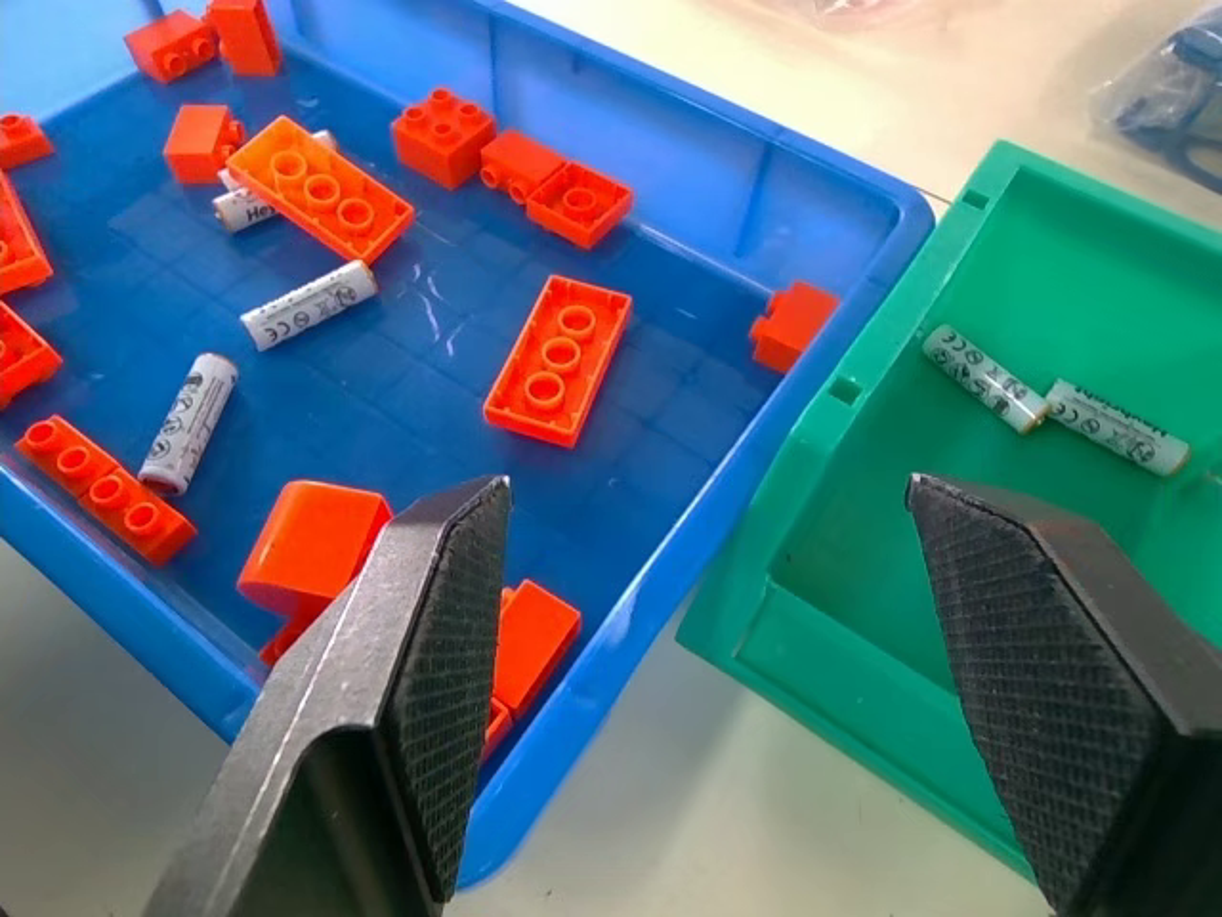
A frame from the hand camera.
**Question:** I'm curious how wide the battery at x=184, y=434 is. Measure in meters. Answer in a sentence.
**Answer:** To fit around the battery at x=184, y=434, the fingers should spread 0.014 m.

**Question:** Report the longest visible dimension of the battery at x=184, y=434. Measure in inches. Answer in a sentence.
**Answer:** In the real world, the longest dimension of the battery at x=184, y=434 is about 1.8 in.

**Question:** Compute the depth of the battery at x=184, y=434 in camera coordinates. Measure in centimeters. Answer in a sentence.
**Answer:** The battery at x=184, y=434 has a depth from the camera of 22.0 cm.

